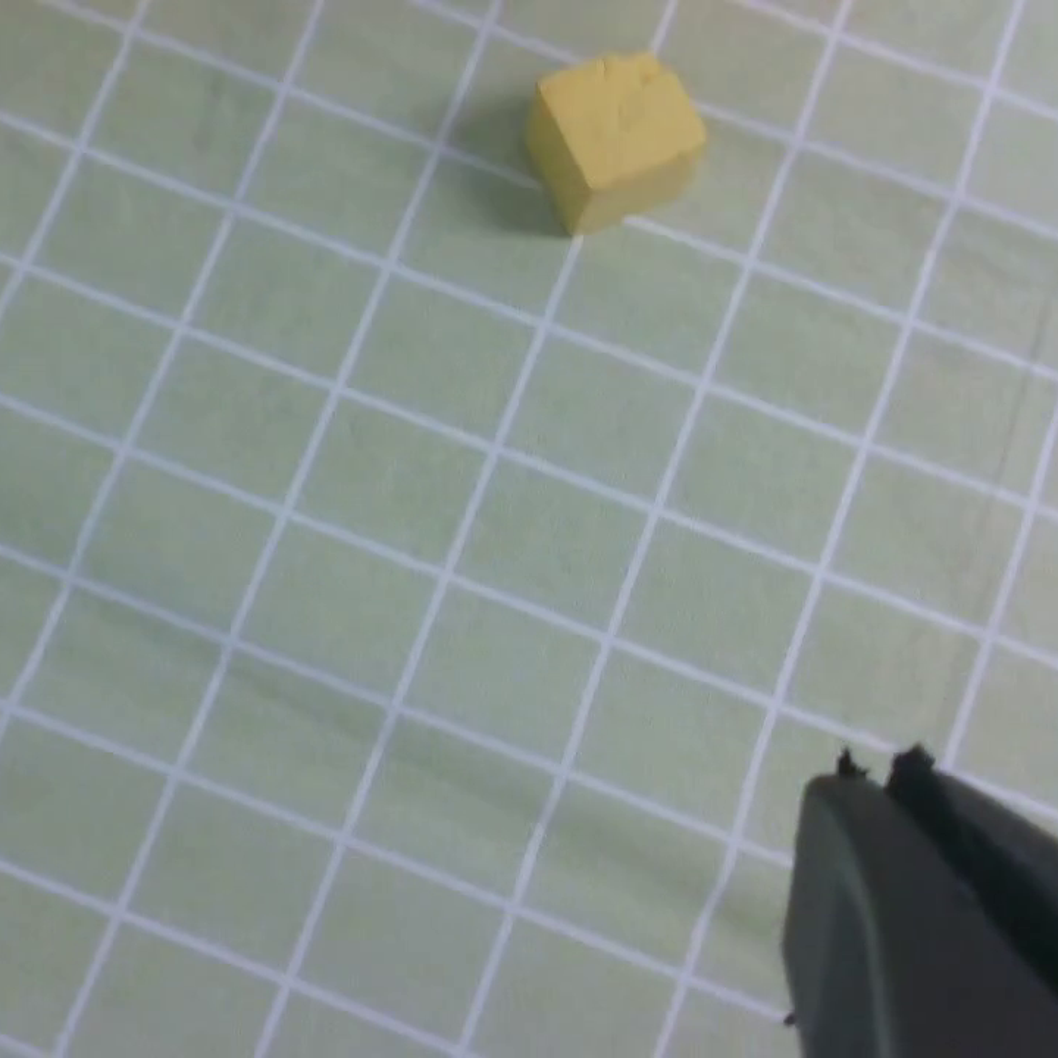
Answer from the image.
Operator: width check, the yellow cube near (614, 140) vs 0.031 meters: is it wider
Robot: yes
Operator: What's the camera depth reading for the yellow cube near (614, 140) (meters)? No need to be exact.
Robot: 0.36
